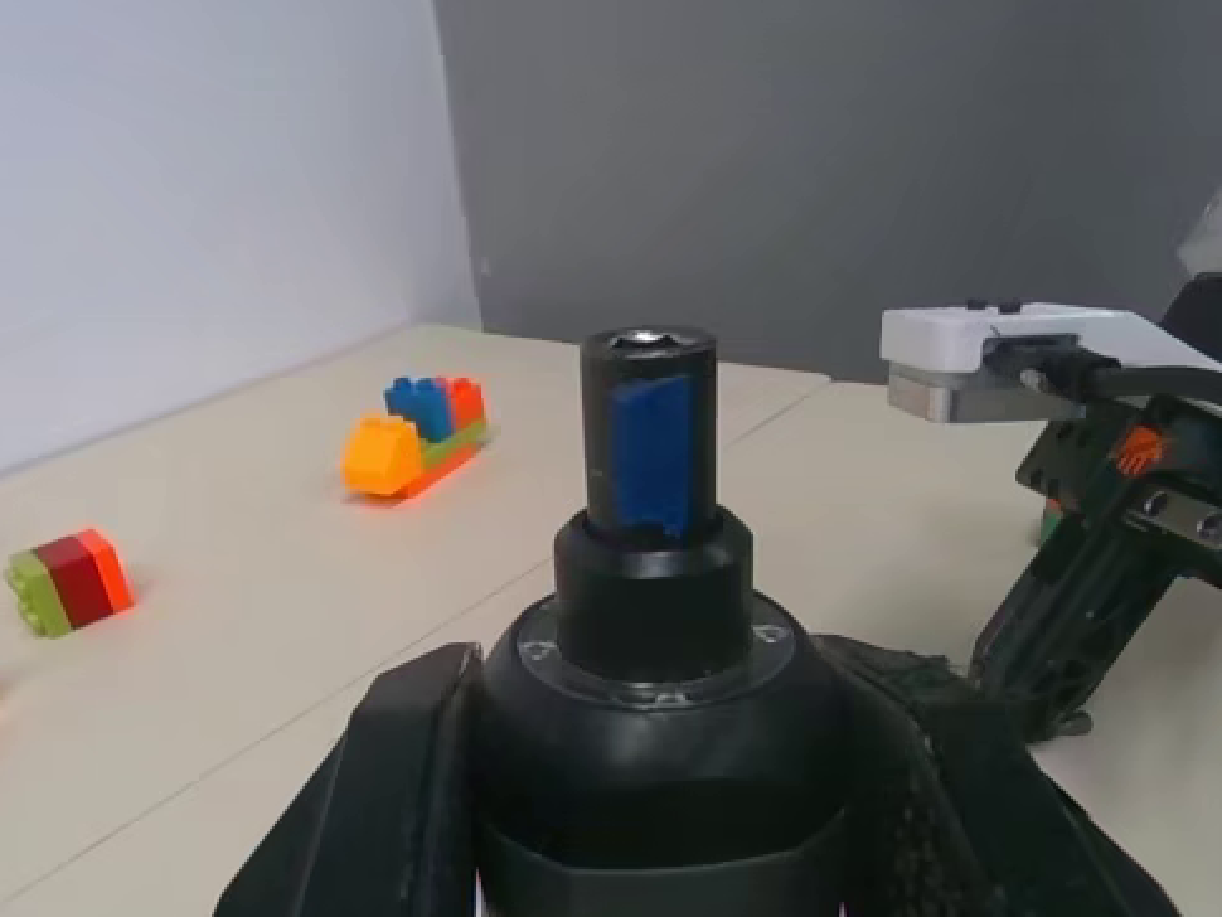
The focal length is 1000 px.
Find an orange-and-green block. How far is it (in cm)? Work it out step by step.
Location: (429, 434)
Edges: (414, 381), (414, 492)
Size in pixels = 492 - 381 = 111 px
Actual size ≈ 6.1 cm
Distance = focal length × actual size / size in pixels = 1000 × 6.1 / 111 = 55.0 cm
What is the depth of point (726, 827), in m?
0.075
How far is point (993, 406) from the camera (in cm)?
22.6
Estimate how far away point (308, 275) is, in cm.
77.8
